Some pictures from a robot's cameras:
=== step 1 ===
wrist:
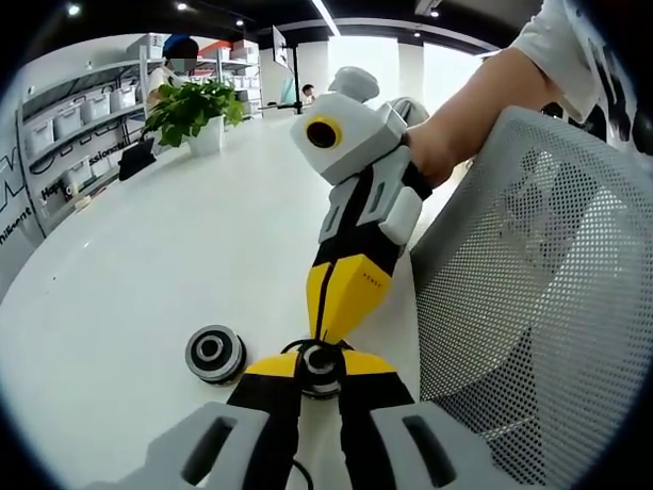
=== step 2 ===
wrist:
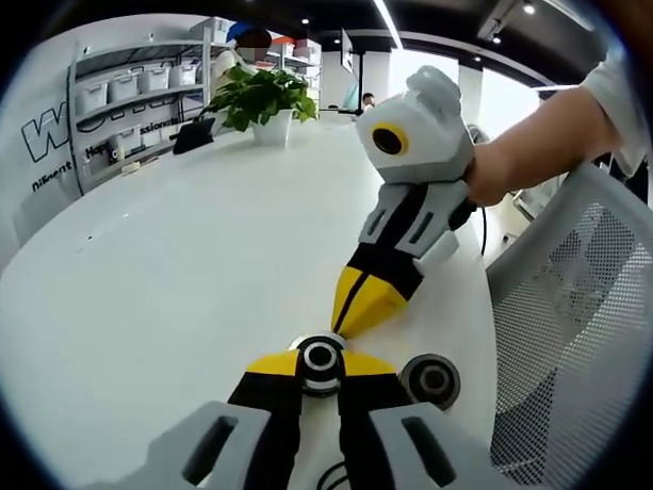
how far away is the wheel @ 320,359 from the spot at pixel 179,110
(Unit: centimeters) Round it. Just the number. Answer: 302
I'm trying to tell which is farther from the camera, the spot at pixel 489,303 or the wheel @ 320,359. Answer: spot at pixel 489,303
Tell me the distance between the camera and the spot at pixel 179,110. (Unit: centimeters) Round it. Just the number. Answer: 191
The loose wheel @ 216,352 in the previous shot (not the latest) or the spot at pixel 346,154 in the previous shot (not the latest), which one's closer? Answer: loose wheel @ 216,352 in the previous shot (not the latest)
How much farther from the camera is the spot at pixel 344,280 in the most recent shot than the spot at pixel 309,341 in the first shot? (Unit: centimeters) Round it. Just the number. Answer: 3
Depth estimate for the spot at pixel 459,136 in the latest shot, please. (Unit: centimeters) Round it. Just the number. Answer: 12
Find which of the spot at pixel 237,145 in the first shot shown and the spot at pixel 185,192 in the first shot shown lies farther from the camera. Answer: spot at pixel 237,145 in the first shot shown
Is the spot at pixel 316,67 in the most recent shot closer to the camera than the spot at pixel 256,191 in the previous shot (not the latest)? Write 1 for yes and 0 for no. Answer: 0
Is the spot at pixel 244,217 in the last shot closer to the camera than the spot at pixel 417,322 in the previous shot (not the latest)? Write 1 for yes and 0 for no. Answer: 0
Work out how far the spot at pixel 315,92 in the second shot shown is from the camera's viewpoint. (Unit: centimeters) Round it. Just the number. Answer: 356
